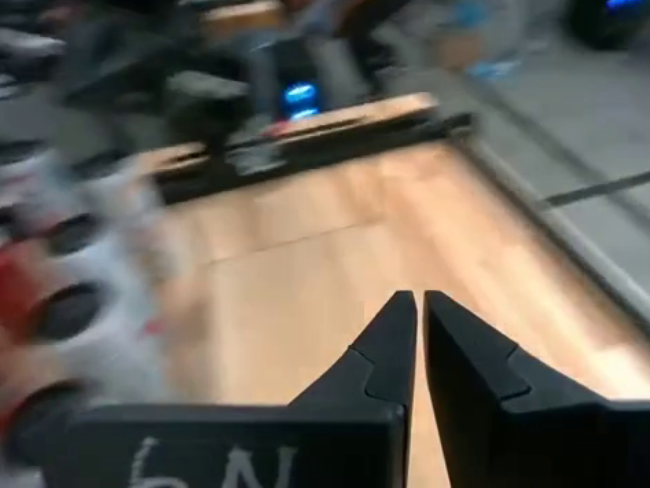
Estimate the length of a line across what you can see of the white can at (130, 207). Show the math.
Physical span ≈ 15.7 cm
Opposite edges: (99, 155), (170, 274)
Span in the image = √((170 - 99)² + (274 - 155)²) = 139 px
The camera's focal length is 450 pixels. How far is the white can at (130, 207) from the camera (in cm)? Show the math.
Depth = focal length × physical span / span in the image = 450 × 15.7 / 139 = 50.8 cm
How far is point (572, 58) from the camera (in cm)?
310.0
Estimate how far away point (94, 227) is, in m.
0.389
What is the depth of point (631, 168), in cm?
206.5
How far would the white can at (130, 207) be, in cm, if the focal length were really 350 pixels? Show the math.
Depth = focal length × physical span / span in the image = 350 × 15.7 / 139 = 39.5 cm
